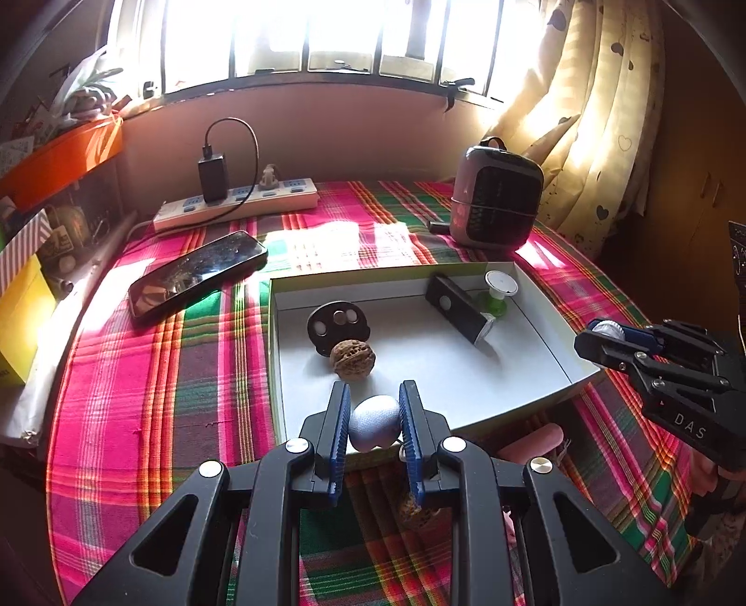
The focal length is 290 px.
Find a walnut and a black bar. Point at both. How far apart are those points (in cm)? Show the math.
Walnut: at (352, 358), depth ≈ 18.3 cm
Black bar: at (459, 310), depth ≈ 23.1 cm
Difference across the image ≈ 9.1 cm
Depth difference = 23.1 - 18.3 = 4.8 cm
Distance = √(difference across the image² + depth difference²) = √(9.1² + 4.8²) = 10.3 cm
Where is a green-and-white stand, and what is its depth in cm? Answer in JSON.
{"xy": [498, 292], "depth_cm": 24.7}
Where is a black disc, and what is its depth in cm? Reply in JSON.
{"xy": [337, 323], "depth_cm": 20.9}
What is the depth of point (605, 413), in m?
0.188
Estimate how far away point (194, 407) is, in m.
0.167
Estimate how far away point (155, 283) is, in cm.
23.8
